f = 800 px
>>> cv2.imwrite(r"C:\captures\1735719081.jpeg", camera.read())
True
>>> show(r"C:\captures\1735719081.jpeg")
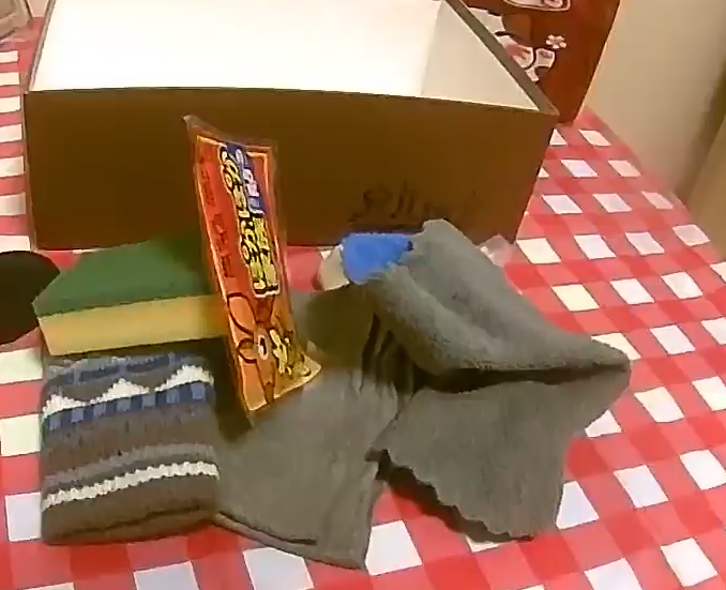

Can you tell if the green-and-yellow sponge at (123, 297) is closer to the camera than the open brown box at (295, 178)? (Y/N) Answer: Y
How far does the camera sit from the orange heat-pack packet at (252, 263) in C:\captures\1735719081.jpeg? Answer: Maybe 40.3 cm.
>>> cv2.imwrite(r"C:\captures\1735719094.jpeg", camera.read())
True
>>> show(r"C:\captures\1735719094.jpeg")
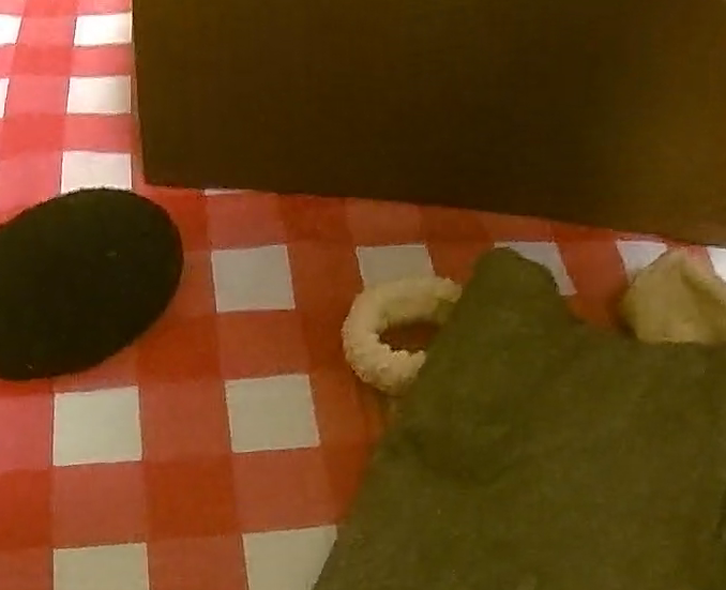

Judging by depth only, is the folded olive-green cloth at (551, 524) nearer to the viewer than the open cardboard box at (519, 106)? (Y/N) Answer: Y
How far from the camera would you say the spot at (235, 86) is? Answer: Roughly 26.2 cm from the viewpoint.
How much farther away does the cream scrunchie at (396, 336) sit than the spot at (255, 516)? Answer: I'd say 4.7 cm.
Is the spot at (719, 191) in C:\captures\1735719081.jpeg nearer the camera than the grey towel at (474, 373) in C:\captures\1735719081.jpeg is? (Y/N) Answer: N
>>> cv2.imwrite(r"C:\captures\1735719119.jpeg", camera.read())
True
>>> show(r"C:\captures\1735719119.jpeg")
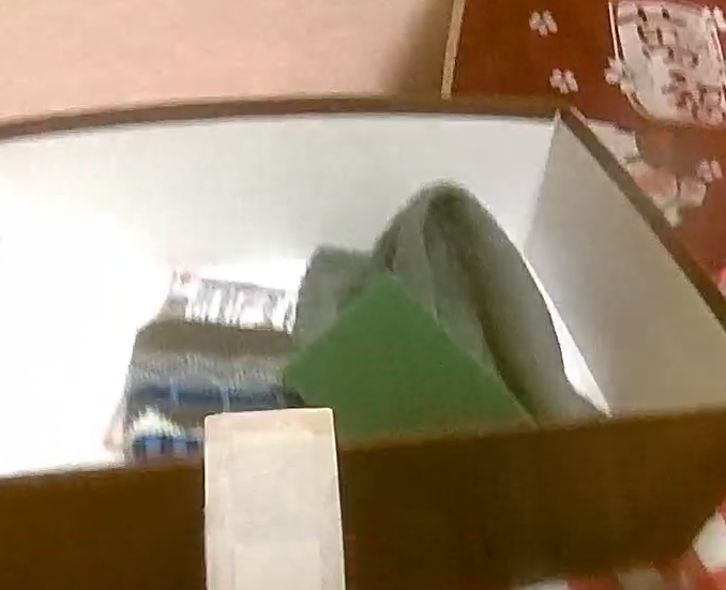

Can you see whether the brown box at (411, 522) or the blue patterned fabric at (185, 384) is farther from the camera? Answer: I think the blue patterned fabric.
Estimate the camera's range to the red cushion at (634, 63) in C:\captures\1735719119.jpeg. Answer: Estimated at 47.1 cm.
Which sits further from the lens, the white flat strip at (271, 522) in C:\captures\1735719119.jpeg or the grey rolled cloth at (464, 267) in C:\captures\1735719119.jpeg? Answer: It's the grey rolled cloth.
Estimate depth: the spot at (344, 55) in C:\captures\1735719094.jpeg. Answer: 25.4 cm, roughly.
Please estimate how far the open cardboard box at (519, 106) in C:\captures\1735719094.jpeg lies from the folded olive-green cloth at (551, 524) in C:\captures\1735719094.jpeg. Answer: Just about 14.1 cm.
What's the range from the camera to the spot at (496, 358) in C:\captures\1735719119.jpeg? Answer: Roughly 38.5 cm from the viewpoint.
